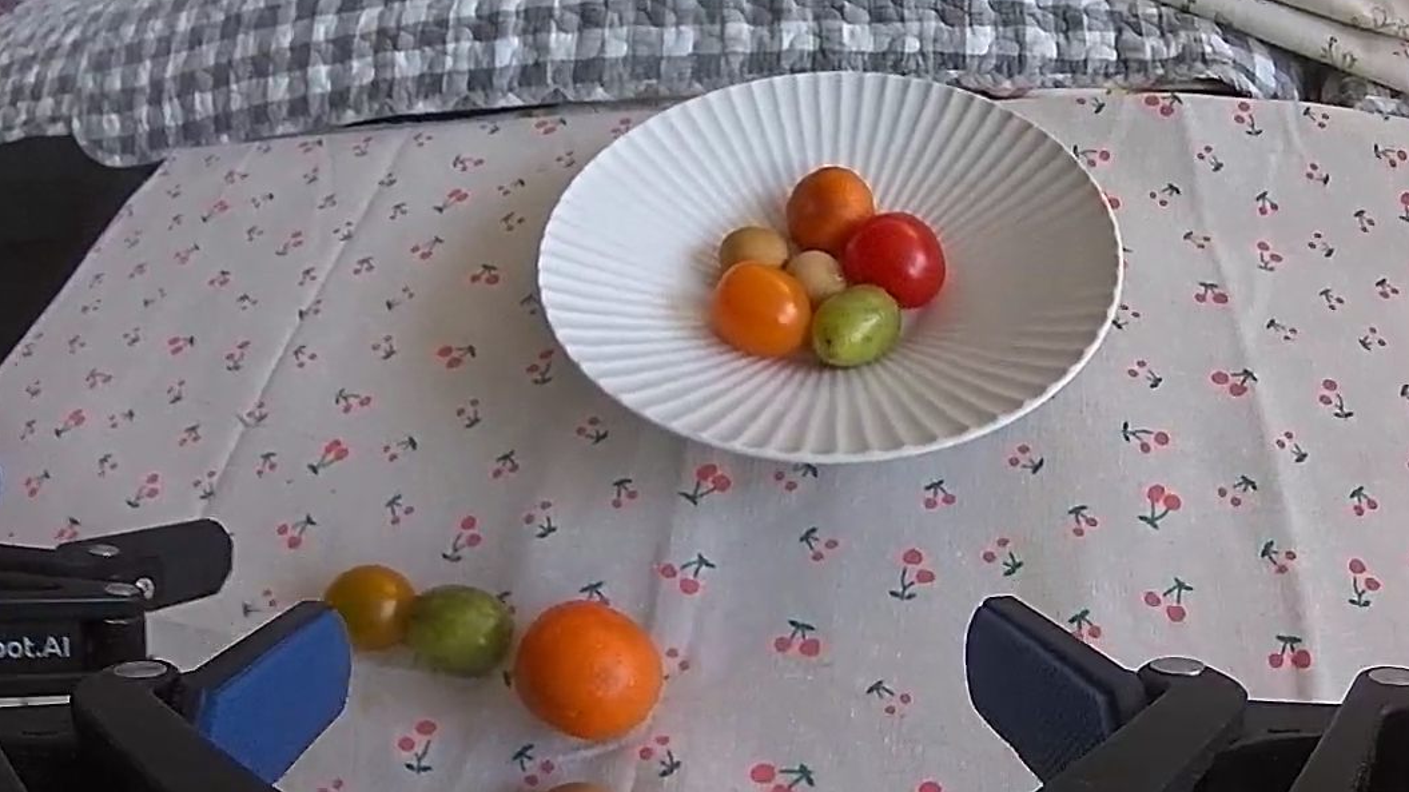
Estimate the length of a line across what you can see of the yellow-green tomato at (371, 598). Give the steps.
True size ≈ 2.8 cm
Edge pixels: (352, 568), (399, 640)
Apparent size = √((399 - 352)² + (640 - 568)²) = 86 px
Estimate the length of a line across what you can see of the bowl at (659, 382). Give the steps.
True size ≈ 21.3 cm
Edge pixels: (537, 269), (1122, 269)
Apparent size = 1122 - 537 = 585 px
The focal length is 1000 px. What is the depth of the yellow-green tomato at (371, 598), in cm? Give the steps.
Depth = focal length · true size / apparent size = 1000 · 2.8 / 86 = 32.6 cm
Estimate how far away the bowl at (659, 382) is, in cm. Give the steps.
Depth = focal length · true size / apparent size = 1000 · 21.3 / 585 = 36.4 cm
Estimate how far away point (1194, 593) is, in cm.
27.5
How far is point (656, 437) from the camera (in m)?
0.358
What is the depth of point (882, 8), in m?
0.471
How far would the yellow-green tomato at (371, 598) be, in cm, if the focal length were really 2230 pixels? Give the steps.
Depth = focal length · true size / apparent size = 2230 · 2.8 / 86 = 72.6 cm
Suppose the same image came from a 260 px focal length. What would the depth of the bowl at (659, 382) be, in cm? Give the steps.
Depth = focal length · true size / apparent size = 260 · 21.3 / 585 = 9.5 cm
